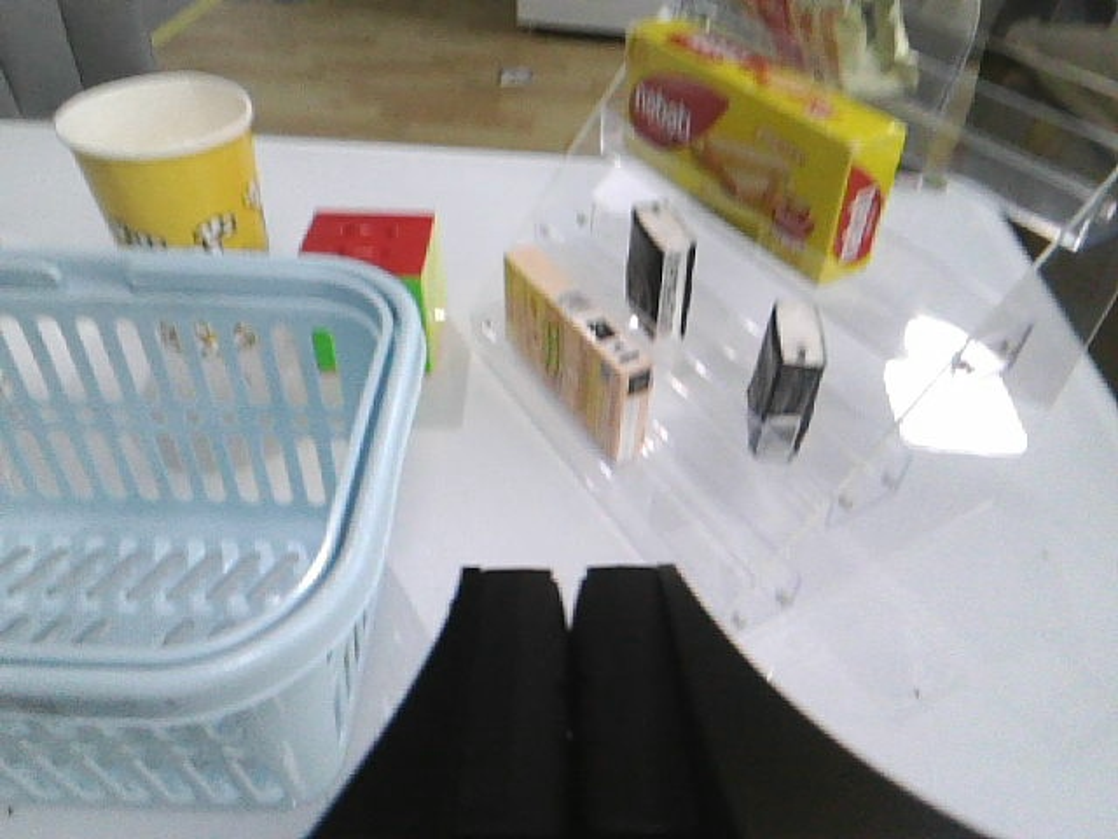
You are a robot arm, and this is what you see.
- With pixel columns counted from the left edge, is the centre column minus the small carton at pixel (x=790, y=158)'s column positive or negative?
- Negative
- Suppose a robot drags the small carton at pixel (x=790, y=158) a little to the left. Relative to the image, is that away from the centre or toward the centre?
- Toward the centre
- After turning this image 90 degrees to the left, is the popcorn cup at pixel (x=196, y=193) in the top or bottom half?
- Bottom
